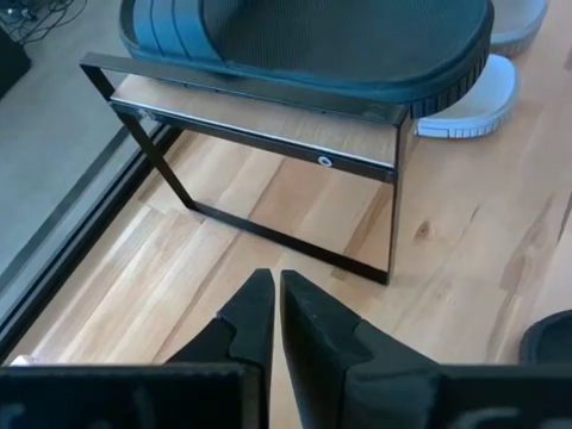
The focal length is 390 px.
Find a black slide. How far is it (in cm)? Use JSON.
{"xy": [386, 51], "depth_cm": 17.5}
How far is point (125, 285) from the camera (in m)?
0.368
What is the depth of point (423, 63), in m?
0.164
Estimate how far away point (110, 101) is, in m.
0.260
